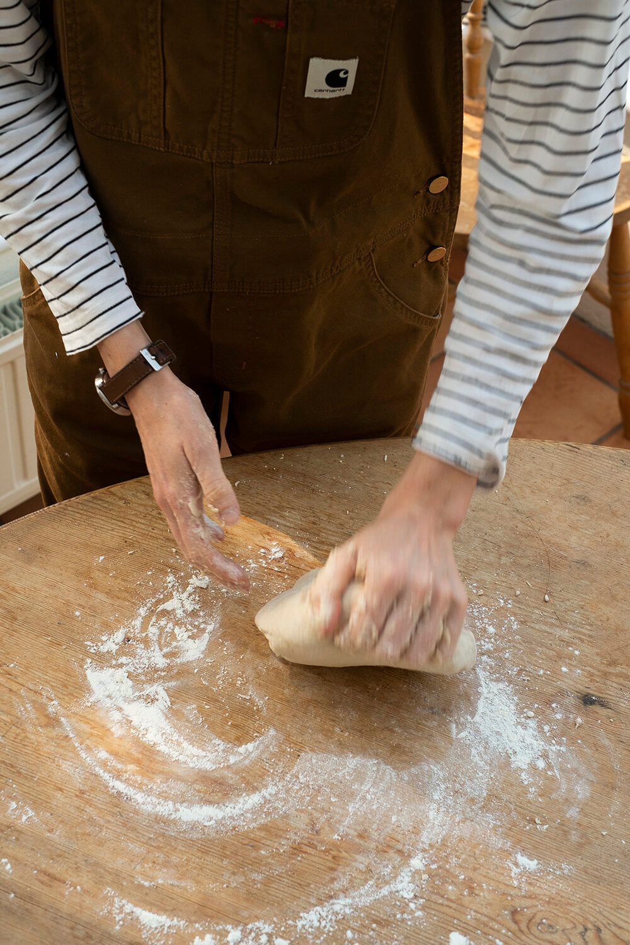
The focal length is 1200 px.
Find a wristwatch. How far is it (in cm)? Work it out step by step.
Pixel: (131, 375)
Edges: (102, 400), (167, 345)
Size in pixels = √((167 - 102)² + (400 - 345)²) = 85 px
Physical size ≈ 6.8 cm
Distance from the camera = focal length · physical size / size in pixels = 1200 · 6.8 / 85 = 96.0 cm
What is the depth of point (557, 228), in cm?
85.1
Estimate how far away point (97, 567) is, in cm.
100.9
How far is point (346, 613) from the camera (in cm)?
88.9
